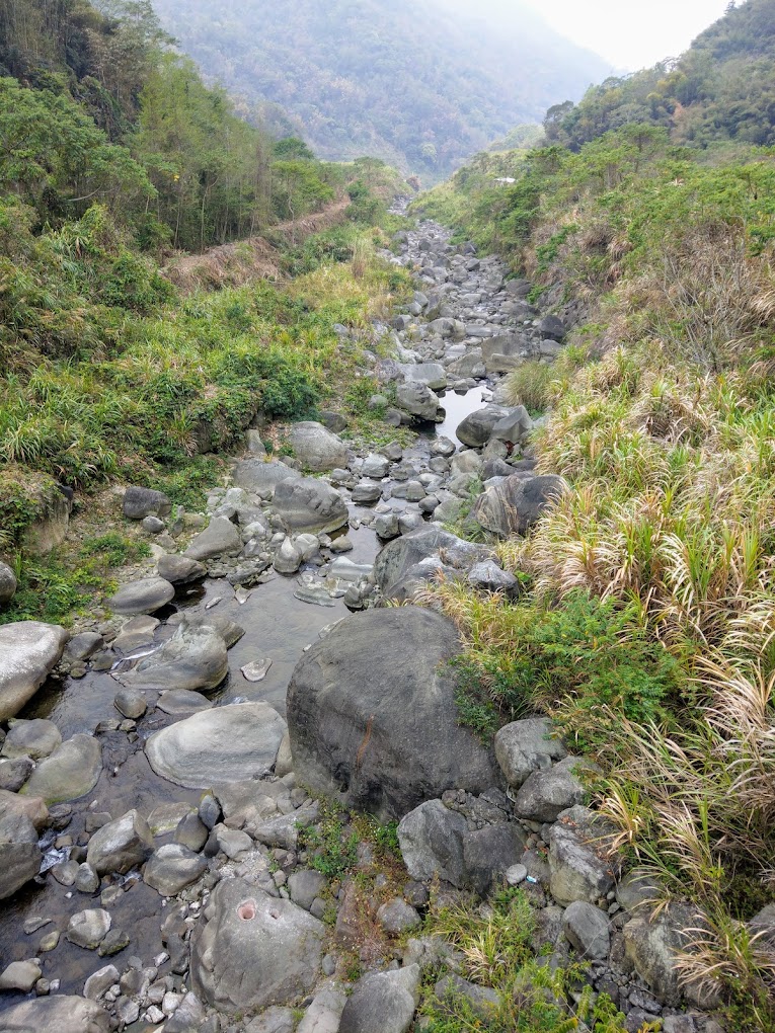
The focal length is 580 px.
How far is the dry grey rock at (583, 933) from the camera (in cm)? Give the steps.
Edge pixels: (586, 902), (586, 958)
True size ≈ 33.2 cm
Size in pixels = 958 - 902 = 56 px
Depth = focal length · true size / size in pixels = 580 · 33.2 / 56 = 343.9 cm
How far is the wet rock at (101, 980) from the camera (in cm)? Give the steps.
Edge pixels: (85, 997), (115, 967)
True size ≈ 29.5 cm
Size in pixels = √((115 - 85)² + (997 - 967)²) = 42 px
Depth = focal length · true size / size in pixels = 580 · 29.5 / 42 = 407.4 cm
